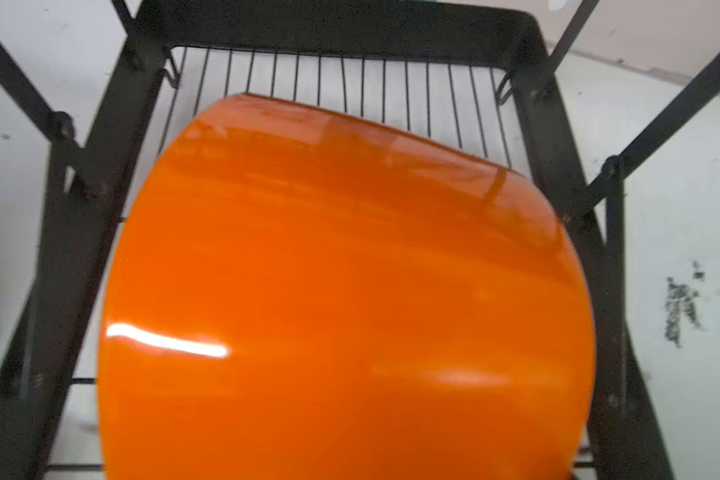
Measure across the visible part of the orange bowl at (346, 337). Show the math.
Real span ≈ 7.8 cm
Opposite edges: (100, 347), (593, 340)
Apparent span = √((593 - 100)² + (347 - 340)²) = 493 px
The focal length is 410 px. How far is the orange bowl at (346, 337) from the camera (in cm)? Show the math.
Depth = focal length × real span / apparent span = 410 × 7.8 / 493 = 6.5 cm
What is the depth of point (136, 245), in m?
0.06
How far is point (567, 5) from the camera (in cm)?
40.3
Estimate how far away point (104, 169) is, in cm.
23.7
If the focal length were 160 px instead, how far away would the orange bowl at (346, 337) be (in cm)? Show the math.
Depth = focal length × real span / apparent span = 160 × 7.8 / 493 = 2.5 cm
